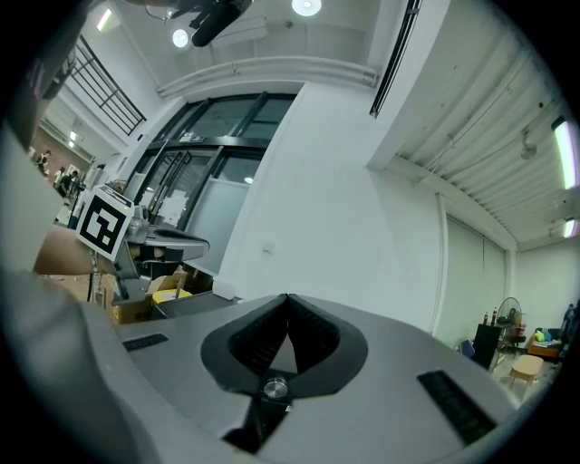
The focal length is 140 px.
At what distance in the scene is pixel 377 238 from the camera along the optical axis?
1152 mm

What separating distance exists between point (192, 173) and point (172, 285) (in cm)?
170.9

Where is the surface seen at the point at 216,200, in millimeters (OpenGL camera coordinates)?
(-998, 388, -1707)

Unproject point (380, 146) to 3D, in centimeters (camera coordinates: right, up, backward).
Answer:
(87.1, 80.1, -105.8)

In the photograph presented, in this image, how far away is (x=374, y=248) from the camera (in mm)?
1131

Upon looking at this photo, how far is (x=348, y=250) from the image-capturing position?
3.739 ft

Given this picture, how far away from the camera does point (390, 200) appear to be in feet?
4.078

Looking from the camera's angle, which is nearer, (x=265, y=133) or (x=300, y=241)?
(x=300, y=241)

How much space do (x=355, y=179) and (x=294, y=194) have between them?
66.7cm

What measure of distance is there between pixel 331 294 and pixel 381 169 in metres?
1.425

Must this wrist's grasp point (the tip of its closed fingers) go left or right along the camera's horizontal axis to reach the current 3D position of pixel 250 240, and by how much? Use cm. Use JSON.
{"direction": "left", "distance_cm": 34.7}

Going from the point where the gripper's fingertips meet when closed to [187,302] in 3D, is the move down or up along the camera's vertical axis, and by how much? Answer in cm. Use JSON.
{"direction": "down", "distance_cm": 26.4}

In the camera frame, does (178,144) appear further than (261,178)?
Yes

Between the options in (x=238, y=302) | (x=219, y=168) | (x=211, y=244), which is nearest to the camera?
(x=238, y=302)

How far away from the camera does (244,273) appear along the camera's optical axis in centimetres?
113.7

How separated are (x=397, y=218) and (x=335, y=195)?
0.700m

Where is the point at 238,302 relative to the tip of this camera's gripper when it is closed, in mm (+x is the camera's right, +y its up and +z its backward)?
(-282, -361, -590)

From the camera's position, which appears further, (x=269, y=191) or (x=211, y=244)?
(x=211, y=244)

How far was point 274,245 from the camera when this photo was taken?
1184mm

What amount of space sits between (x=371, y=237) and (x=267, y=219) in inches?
38.30

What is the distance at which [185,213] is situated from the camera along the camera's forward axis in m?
1.623

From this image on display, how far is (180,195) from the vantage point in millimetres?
1754

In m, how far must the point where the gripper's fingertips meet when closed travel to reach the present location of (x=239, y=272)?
1.168

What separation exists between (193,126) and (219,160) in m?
1.811

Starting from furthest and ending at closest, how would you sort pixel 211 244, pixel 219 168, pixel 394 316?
pixel 219 168, pixel 211 244, pixel 394 316

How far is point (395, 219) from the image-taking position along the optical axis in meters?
1.192

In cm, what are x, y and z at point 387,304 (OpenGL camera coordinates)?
(89.1, -68.3, -100.2)
